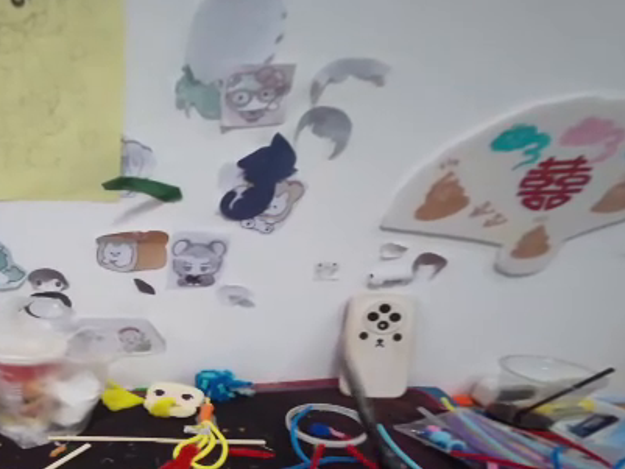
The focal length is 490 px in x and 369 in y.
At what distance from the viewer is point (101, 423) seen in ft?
1.54

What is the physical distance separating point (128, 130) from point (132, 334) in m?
0.29

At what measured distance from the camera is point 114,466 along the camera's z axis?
386mm

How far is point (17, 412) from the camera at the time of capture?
0.39 meters

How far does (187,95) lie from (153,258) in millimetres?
204

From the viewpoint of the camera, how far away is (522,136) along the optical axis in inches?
26.22

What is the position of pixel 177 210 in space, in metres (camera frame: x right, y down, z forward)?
(-0.139, -0.040, 0.556)

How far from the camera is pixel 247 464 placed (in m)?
0.44

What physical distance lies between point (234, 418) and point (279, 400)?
7.6cm

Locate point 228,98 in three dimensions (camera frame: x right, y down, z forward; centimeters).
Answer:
(-8.5, -16.5, 54.7)

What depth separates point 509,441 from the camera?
54.6 cm

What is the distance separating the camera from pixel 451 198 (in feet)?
2.17

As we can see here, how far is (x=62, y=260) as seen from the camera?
527 mm

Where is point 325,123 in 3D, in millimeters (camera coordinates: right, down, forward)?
(2, -135, 590)

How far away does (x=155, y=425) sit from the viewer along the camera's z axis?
0.48 m
